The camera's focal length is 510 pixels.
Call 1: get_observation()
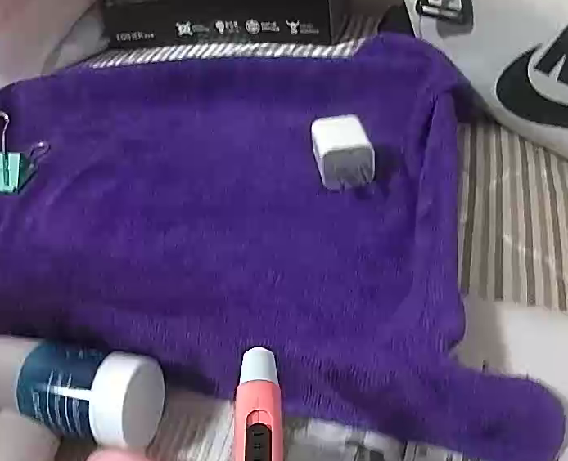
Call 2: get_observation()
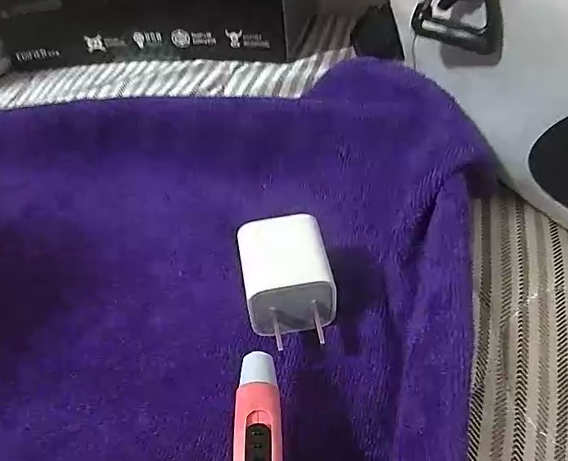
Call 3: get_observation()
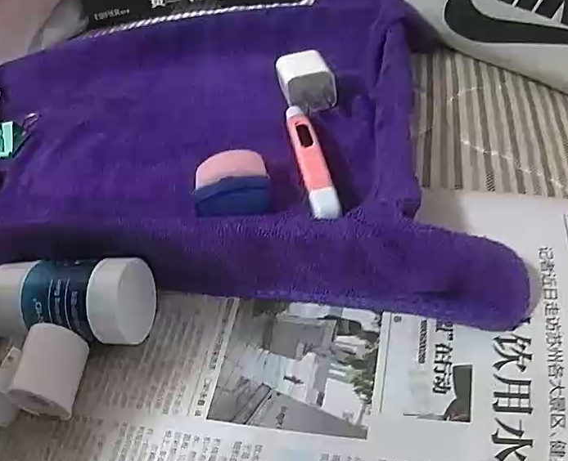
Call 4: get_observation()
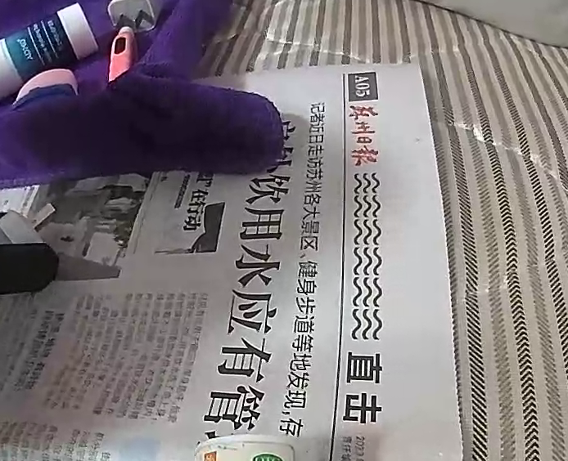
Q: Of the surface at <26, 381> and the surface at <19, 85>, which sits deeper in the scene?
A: The surface at <19, 85>.
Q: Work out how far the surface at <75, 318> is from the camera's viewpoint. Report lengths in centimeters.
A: 16.8 cm.
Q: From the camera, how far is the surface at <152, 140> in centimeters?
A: 19.8 cm.
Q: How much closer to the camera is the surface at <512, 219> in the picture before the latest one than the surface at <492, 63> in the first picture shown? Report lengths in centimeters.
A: 5.8 cm.
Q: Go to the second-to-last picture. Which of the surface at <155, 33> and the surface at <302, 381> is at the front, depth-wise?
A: The surface at <302, 381>.
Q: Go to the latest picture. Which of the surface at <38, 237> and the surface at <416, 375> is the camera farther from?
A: The surface at <38, 237>.
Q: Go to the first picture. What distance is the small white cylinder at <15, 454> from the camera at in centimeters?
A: 15.5 cm.
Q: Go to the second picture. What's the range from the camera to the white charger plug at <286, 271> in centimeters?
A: 15.0 cm.
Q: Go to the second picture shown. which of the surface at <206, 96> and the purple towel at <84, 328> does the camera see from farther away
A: The surface at <206, 96>.
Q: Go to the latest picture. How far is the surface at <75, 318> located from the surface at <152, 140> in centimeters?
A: 7.7 cm.
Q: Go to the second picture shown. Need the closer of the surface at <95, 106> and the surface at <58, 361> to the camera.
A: The surface at <58, 361>.
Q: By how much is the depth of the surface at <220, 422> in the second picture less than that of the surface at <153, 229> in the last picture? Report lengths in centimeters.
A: 4.5 cm.
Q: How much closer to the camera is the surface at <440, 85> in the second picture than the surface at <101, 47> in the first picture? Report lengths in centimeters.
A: 27.3 cm.
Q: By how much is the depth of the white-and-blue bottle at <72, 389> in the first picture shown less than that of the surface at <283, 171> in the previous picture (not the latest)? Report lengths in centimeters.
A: 9.2 cm.
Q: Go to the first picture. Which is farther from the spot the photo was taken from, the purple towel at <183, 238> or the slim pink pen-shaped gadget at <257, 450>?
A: The purple towel.
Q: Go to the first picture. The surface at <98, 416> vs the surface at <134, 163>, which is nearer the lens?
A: The surface at <98, 416>.
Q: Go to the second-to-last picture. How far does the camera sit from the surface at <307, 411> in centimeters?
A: 17.3 cm.
